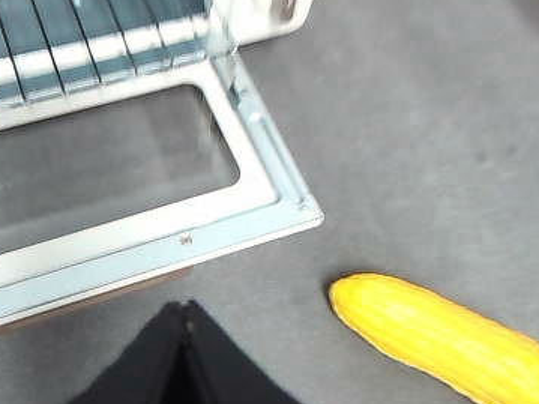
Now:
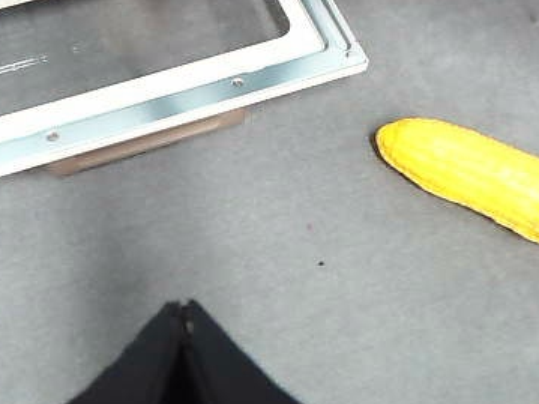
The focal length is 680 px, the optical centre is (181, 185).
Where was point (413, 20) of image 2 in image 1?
[363, 157]
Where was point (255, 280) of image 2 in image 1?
out of view
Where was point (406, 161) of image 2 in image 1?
[361, 323]
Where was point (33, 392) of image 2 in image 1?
out of view
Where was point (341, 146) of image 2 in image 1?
[293, 298]
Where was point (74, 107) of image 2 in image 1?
[6, 267]
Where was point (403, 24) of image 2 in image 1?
[353, 162]
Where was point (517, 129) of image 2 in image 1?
[470, 280]
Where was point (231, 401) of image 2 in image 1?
on the gripper
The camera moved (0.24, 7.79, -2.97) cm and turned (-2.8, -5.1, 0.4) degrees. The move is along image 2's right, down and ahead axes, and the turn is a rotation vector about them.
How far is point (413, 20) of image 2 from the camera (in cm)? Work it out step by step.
Same point in image 1: (363, 157)
Lens distortion: small
Corrected for the turn = (363, 157) rotated by (2.8, 5.1, -0.4) degrees = (430, 121)
Shift in y = 121 - 20 = 101 px
Pixels from centre = 121 - 185 = -64 px
Depth = (focal length × move down - pixels from centre × move ahead) / shift = (680 × 7.79 - (-64) × (-2.97)) / 101 = (5297.2 - 190.08) / 101 = 5107.12 / 101 = 50.6 cm
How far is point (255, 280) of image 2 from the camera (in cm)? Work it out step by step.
Same point in image 1: out of view, so can't triangulate
Depth by eye ≈ 42.7 cm
